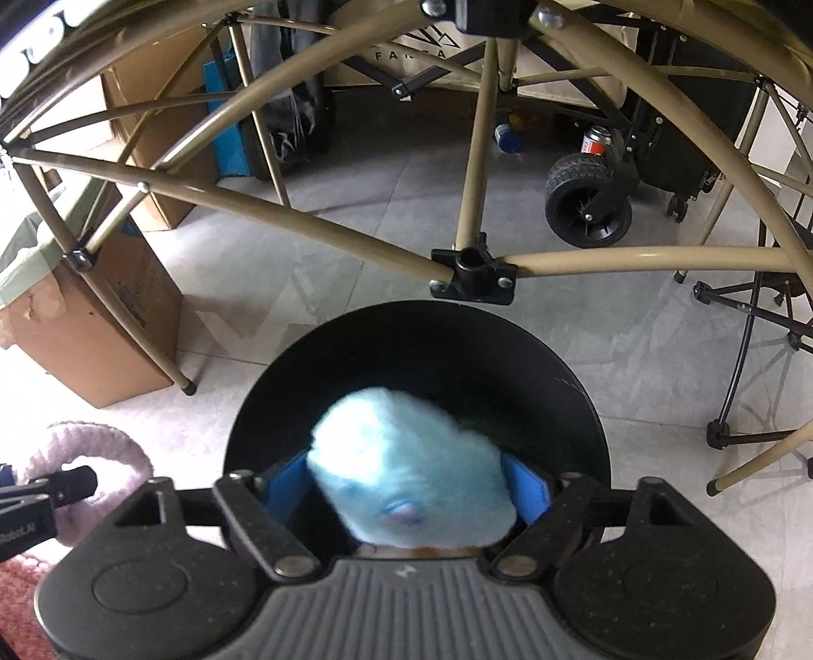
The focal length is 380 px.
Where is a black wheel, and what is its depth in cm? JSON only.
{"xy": [590, 208], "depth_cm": 56.2}
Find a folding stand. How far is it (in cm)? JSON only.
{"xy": [718, 435], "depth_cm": 42.6}
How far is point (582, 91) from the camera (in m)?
0.437
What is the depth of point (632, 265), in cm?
17.1
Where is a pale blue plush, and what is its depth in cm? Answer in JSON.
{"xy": [402, 447], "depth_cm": 11.3}
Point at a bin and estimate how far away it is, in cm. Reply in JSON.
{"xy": [407, 345], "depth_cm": 27.0}
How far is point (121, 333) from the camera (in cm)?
41.6
